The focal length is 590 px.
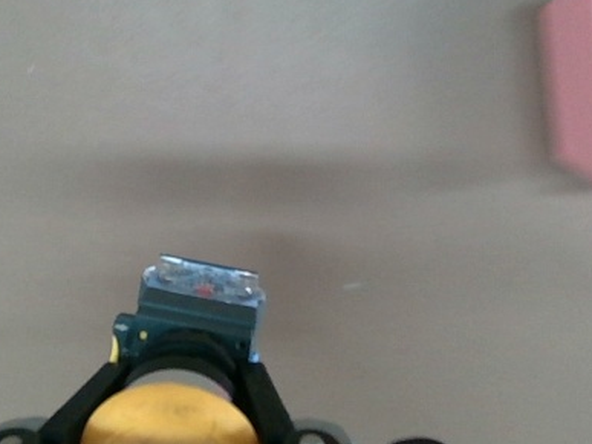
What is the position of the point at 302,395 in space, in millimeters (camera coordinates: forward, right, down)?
(379, 3, 107)

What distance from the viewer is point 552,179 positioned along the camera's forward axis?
1.185ft

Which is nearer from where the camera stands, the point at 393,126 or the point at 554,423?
the point at 393,126

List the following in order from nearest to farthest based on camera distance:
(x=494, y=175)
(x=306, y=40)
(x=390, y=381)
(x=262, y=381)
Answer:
1. (x=262, y=381)
2. (x=306, y=40)
3. (x=494, y=175)
4. (x=390, y=381)

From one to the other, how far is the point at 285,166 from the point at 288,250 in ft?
0.166

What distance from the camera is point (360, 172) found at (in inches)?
13.79

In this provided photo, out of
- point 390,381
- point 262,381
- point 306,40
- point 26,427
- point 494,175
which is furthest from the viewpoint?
point 390,381

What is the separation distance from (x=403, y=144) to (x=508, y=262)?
96mm

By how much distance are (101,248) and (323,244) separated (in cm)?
13.3

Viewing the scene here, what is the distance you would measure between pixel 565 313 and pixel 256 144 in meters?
0.212

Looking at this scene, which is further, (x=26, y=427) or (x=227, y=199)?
(x=227, y=199)

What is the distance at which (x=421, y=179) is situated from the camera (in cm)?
35.4

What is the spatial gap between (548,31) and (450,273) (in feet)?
0.487

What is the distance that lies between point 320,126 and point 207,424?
24.4cm

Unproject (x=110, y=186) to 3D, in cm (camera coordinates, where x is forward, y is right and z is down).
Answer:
(33.9, -10.9, -2.1)

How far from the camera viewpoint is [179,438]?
12.0cm

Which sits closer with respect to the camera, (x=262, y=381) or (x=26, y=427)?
(x=26, y=427)

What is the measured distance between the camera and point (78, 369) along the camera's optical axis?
363 millimetres

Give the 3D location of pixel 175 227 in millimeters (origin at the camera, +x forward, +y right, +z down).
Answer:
(348, -72, 3)

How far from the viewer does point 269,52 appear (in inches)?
13.01

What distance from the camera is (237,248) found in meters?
0.354

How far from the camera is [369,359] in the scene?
1.236 ft

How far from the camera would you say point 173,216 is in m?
0.346
